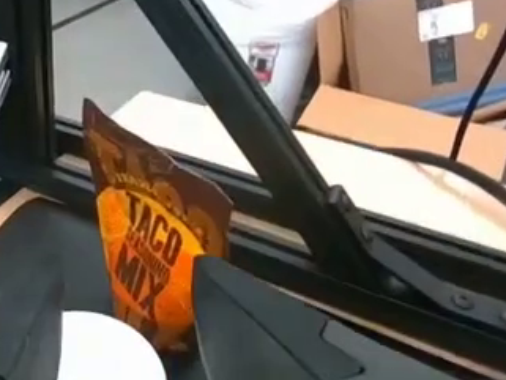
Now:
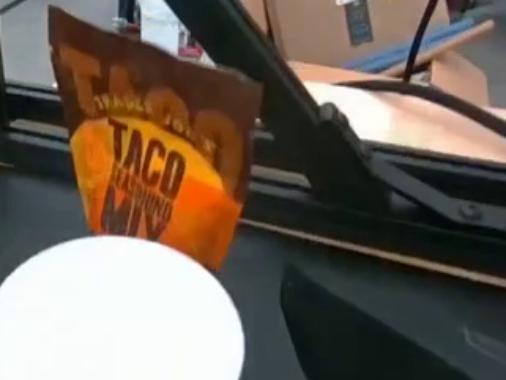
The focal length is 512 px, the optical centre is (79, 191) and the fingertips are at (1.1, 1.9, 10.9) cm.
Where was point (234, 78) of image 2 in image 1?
[214, 188]
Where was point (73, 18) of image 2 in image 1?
[101, 111]
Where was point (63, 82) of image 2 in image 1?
[92, 155]
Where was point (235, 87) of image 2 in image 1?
[213, 195]
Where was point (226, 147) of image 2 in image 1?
[210, 237]
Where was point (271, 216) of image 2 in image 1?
[274, 276]
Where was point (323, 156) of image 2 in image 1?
[325, 232]
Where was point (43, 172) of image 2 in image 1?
[81, 211]
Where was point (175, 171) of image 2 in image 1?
[174, 244]
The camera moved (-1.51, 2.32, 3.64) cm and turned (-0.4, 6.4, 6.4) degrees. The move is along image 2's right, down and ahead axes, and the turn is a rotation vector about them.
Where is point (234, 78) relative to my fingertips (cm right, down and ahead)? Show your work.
Same point in image 1: (214, 188)
Lens distortion: small
Corrected for the turn = (214, 188) rotated by (0.4, -6.4, -6.4) degrees = (153, 173)
Parallax in y = 173 - 78 = 95 px
Pixels from centre = 173 - 191 = -18 px
Depth = (focal length · move down - pixels from centre · move ahead) / parallax = (512 · 2.32 - (-18) · 3.64) / 95 = (1187.84 - (-65.52)) / 95 = 1253.36 / 95 = 13.2 cm
Right of the camera = (x - centre x) · depth / focal length = (234 - 79) · 13.2 / 512 = 4.0 cm
Down from the camera = (y - centre y) · depth / focal length = (78 - 191) · 13.2 / 512 = -2.9 cm
From the fingertips = (right, down, depth) - fingertips = (4.0, -2.9, 13.2) - (1.1, 1.9, 10.9) = (2.9, -4.8, 2.3) cm
Is that point where the fingertips would close? no
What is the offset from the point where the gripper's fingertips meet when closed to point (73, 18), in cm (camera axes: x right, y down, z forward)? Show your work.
Same point in image 1: (101, 111)
Lens distortion: small
Corrected for the turn = (101, 111) rotated by (0.4, -6.4, -6.4) degrees = (35, 108)
Parallax in y = 108 - 18 = 90 px
Pixels from centre = 108 - 191 = -83 px
Depth = (focal length · move down - pixels from centre · move ahead) / parallax = (512 · 2.32 - (-83) · 3.64) / 90 = (1187.84 - (-302.12)) / 90 = 1489.96 / 90 = 16.6 cm
Right of the camera = (x - centre x) · depth / focal length = (73 - 79) · 16.6 / 512 = -0.2 cm
Down from the camera = (y - centre y) · depth / focal length = (18 - 191) · 16.6 / 512 = -5.6 cm
From the fingertips = (right, down, depth) - fingertips = (-0.2, -5.6, 16.6) - (1.1, 1.9, 10.9) = (-1.3, -7.5, 5.7) cm
Is that point where the fingertips would close? no
